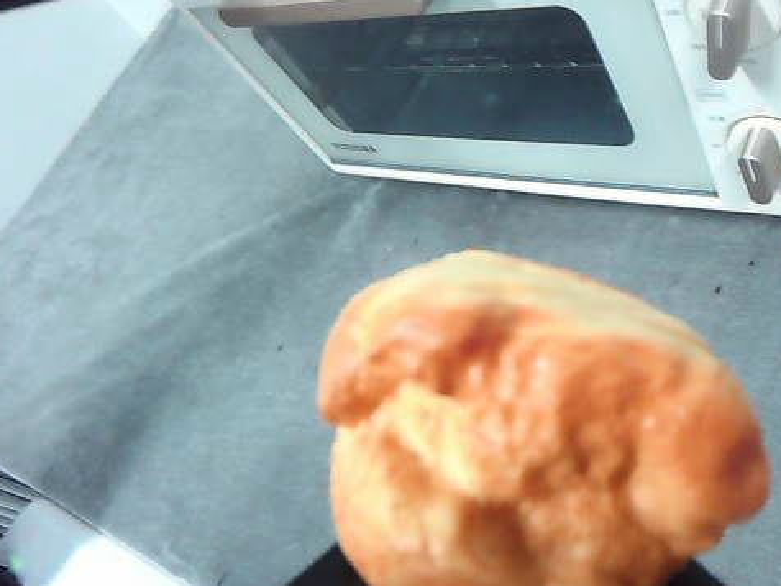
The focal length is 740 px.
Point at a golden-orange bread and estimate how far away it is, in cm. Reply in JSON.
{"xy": [535, 471], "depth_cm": 7.7}
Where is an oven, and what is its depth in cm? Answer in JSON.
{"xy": [617, 61], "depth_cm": 32.1}
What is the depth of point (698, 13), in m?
0.274
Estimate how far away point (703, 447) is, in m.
0.077
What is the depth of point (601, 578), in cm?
7.8
